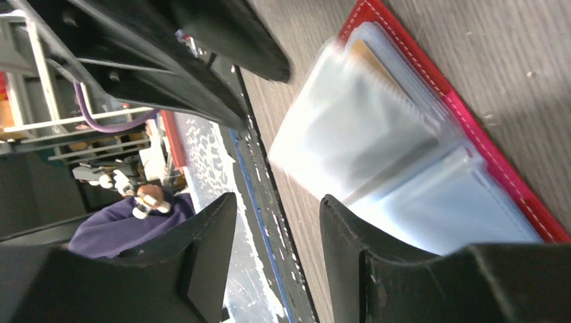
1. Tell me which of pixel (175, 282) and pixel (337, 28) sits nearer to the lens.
Pixel (175, 282).
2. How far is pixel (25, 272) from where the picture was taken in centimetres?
~3.2 centimetres.
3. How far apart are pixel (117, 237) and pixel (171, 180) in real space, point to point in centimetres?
~35.7 centimetres.
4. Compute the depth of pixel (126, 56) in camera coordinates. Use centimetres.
~12.1 centimetres.
